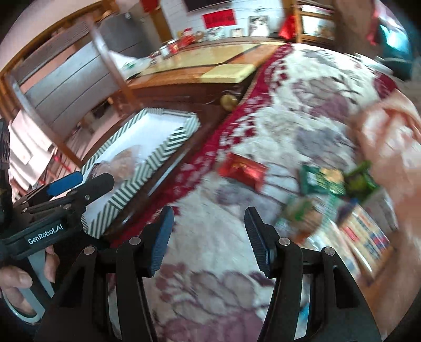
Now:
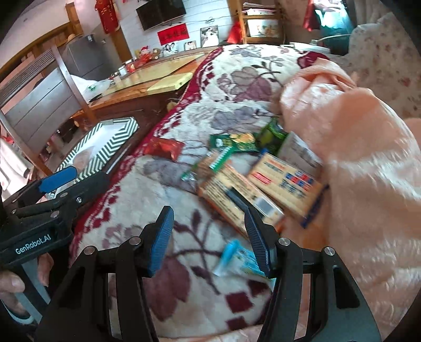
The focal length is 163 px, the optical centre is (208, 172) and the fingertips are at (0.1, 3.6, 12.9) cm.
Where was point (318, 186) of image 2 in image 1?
[390, 249]
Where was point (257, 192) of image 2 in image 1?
[347, 252]
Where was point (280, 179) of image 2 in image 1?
[365, 238]
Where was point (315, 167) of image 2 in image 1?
[393, 230]
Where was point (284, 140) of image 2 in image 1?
[373, 191]
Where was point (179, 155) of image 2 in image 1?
[263, 183]
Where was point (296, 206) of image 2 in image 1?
[371, 268]
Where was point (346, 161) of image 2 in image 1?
[417, 237]
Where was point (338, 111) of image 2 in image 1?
out of view
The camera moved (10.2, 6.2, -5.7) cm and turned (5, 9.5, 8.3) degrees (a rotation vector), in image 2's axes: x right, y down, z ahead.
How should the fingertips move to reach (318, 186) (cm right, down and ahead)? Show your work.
Match in image 1: (390, 249)
Lens distortion: too large to triangulate
Depth ≈ 17.8 cm
Right of the camera ≈ 14.6 cm
Down from the camera ≈ 1.8 cm
Offset = (right, down, depth) - fingertips = (14.6, 1.8, 17.8) - (0.1, 3.6, 12.9) = (14.5, -1.8, 4.9) cm
If I closed now, would that point be between the fingertips? no
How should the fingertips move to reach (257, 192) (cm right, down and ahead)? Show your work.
Match in image 1: (347, 252)
Lens distortion: too large to triangulate
Depth ≈ 20.1 cm
Right of the camera ≈ 6.3 cm
Down from the camera ≈ 2.7 cm
Offset = (right, down, depth) - fingertips = (6.3, 2.7, 20.1) - (0.1, 3.6, 12.9) = (6.2, -0.9, 7.2) cm
If I closed now, would that point be between the fingertips? no
